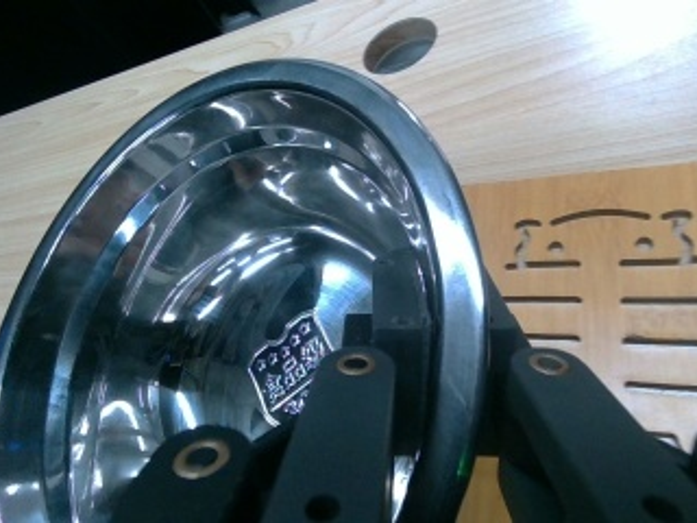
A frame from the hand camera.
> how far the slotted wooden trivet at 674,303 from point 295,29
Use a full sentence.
Measured in 3D, the distance from the slotted wooden trivet at 674,303 to point 295,29 is 32.8 centimetres.
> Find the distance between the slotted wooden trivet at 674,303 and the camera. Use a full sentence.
The distance from the camera to the slotted wooden trivet at 674,303 comes out to 15.3 centimetres.
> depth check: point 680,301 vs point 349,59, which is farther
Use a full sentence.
Seen from the camera, of point 680,301 and point 349,59 the further one is point 349,59.
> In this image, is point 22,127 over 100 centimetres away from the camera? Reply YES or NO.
NO.
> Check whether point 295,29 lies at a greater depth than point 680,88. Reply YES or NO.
YES.
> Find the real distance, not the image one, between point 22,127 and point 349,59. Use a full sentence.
A straight line from point 22,127 to point 349,59 would be 40.2 centimetres long.
